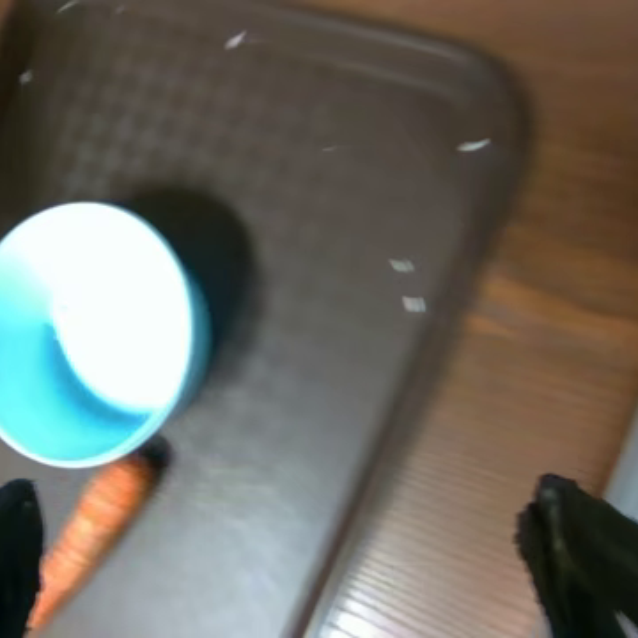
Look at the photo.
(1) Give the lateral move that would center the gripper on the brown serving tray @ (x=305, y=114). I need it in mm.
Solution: right: 14 millimetres
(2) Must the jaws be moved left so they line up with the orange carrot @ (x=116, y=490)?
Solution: yep
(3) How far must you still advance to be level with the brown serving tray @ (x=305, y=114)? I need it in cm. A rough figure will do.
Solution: roughly 23 centimetres
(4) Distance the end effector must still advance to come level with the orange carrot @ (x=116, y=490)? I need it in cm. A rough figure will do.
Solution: roughly 14 centimetres
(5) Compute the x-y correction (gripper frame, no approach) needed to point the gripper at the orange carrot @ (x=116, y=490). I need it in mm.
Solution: left: 76 millimetres; down: 116 millimetres
